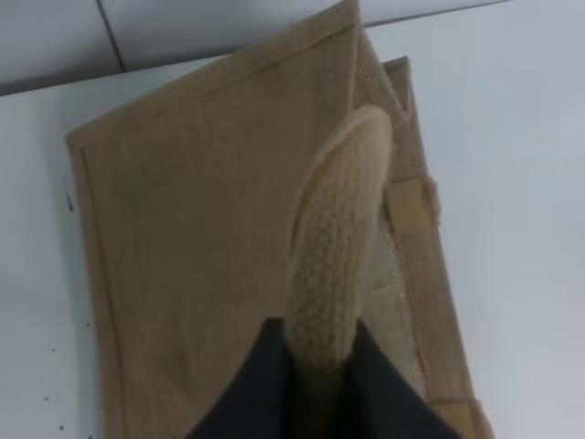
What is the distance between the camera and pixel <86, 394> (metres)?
Around 0.340 m.
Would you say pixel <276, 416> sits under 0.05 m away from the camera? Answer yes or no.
No.
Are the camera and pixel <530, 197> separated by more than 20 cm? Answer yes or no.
Yes.
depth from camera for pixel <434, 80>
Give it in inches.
Around 15.0 in.
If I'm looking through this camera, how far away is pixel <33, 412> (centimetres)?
Around 34.0 cm.
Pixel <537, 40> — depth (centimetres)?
Around 39.9 cm.
